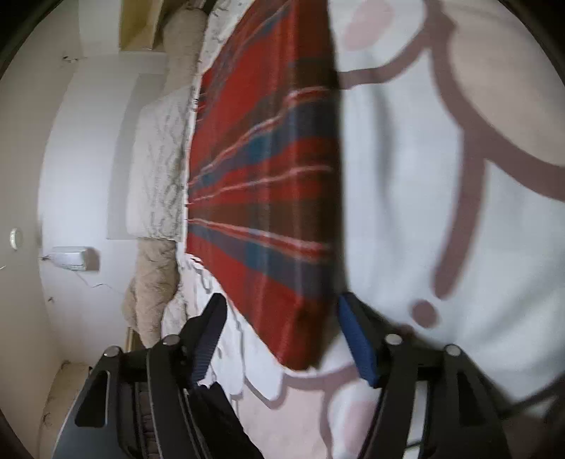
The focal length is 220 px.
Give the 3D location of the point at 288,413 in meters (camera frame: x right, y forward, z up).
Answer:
(0.008, 0.153, -0.160)

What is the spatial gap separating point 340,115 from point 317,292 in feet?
0.341

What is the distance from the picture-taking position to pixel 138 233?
2.524 feet

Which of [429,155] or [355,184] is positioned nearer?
[429,155]

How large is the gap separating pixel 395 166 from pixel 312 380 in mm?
147

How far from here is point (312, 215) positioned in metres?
0.117

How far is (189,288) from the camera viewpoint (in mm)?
577

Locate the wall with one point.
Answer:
[81,159]

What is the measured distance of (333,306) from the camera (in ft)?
0.397

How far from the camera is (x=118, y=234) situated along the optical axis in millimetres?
1026

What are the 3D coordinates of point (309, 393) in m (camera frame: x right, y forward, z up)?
(0.023, 0.132, -0.116)

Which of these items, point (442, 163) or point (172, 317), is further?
point (172, 317)

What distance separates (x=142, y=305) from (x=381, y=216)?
883mm

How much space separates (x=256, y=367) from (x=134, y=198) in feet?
2.796

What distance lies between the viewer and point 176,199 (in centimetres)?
68.4

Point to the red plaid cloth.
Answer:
(268, 198)

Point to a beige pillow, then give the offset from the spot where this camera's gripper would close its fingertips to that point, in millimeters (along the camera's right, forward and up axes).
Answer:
[155,290], offset (-469, 579, -155)

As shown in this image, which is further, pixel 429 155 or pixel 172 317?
pixel 172 317

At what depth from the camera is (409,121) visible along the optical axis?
0.075m

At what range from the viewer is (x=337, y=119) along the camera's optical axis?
11.1cm

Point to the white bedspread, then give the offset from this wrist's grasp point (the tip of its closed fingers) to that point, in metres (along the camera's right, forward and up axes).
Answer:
[406, 212], offset (0.056, -0.048, 0.047)
